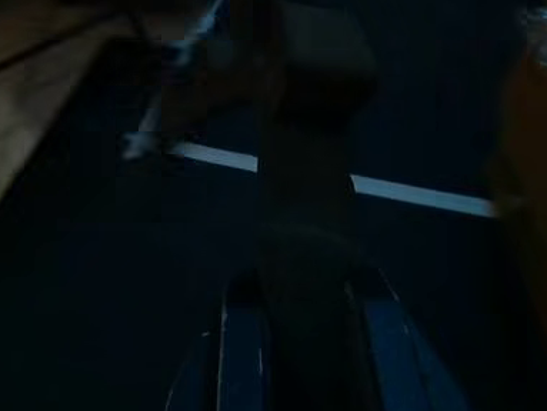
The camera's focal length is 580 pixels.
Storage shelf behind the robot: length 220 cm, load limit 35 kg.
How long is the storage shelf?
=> 220 cm
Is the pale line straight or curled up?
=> Roughly straight
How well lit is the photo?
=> It is very dim, with most details lost in shadow.
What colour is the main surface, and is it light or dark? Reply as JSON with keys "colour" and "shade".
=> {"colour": "blue", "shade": "dark"}
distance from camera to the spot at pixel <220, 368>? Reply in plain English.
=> Its depth is about 7.6 cm.
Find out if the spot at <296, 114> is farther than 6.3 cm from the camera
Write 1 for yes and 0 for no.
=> 1
